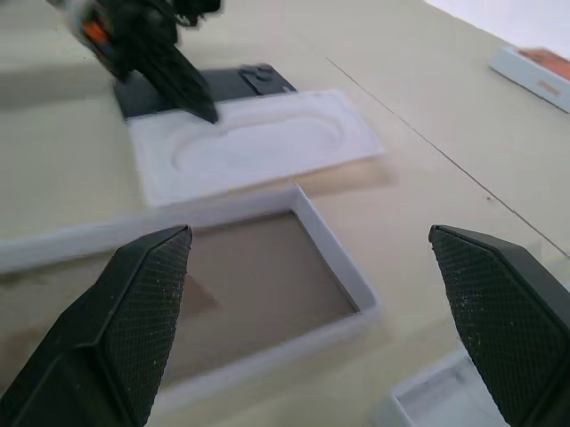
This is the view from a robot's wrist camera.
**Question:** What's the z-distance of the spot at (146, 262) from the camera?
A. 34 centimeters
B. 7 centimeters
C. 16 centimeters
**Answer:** B.

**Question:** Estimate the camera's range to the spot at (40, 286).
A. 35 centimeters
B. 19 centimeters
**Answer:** B.

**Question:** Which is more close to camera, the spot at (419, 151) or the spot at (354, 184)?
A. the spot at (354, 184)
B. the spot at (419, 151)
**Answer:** A.

